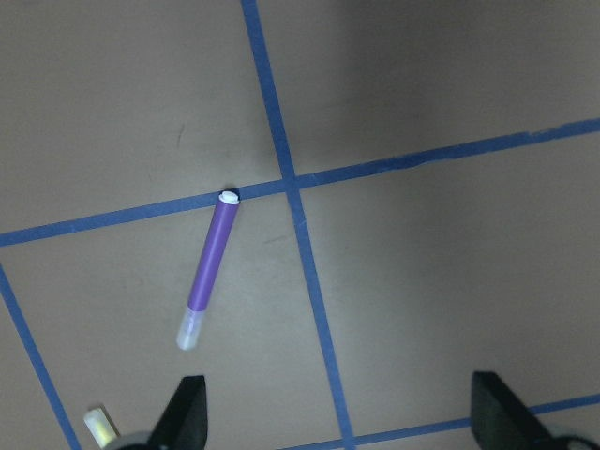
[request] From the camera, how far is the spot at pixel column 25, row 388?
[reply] 372 millimetres
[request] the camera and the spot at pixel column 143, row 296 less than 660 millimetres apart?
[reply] yes
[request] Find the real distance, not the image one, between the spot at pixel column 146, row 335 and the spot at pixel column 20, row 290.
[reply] 105 millimetres
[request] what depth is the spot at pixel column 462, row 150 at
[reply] 315 millimetres
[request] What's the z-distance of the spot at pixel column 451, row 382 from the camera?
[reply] 372 millimetres
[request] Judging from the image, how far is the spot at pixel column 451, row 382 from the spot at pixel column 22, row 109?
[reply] 396 millimetres
